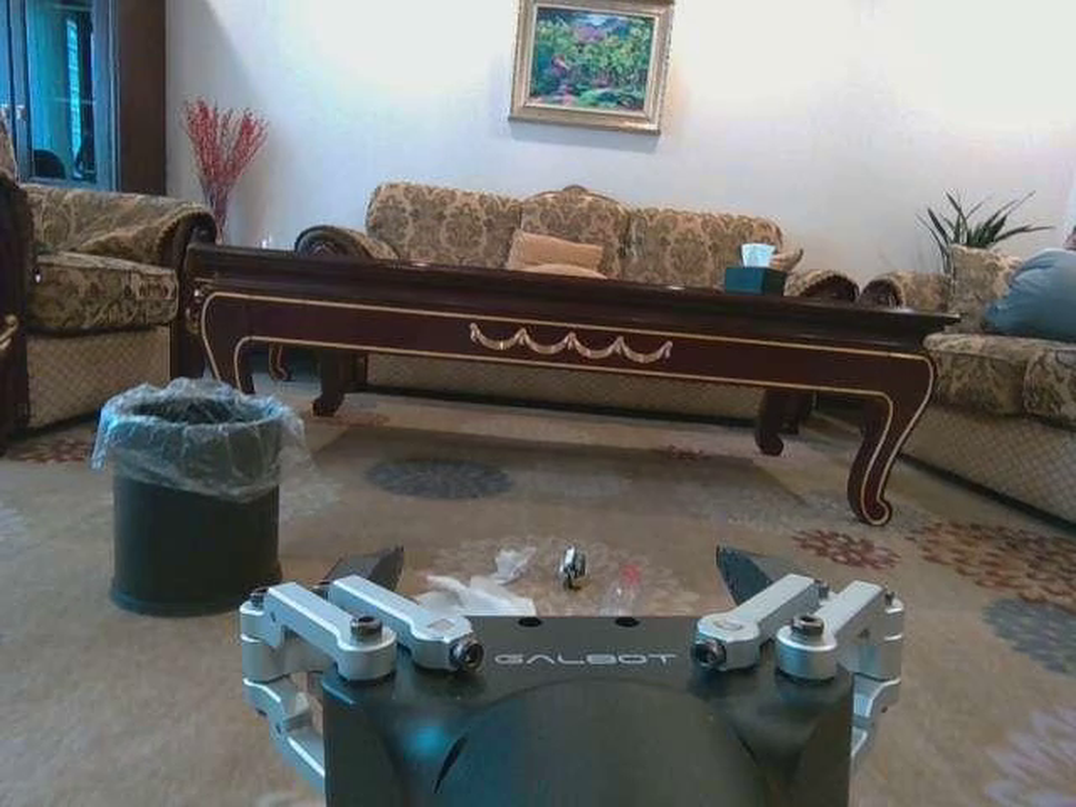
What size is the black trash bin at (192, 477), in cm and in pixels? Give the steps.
Physical size ≈ 33.6 cm
Edge pixels: (171, 614), (208, 383)
Apparent size = √((208 - 171)² + (614 - 383)²) = 234 px
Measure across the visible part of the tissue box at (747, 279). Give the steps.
Physical size ≈ 16.2 cm
Edge pixels: (725, 278), (784, 281)
Apparent size = √((784 - 725)² + (281 - 278)²) = 59 px
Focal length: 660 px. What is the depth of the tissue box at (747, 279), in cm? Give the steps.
Depth = focal length · physical size / apparent size = 660 · 16.2 / 59 = 181.2 cm
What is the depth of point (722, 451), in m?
2.235
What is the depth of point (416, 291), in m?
1.466
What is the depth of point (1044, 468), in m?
1.661
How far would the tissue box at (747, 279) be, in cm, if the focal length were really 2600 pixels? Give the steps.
Depth = focal length · physical size / apparent size = 2600 · 16.2 / 59 = 713.9 cm
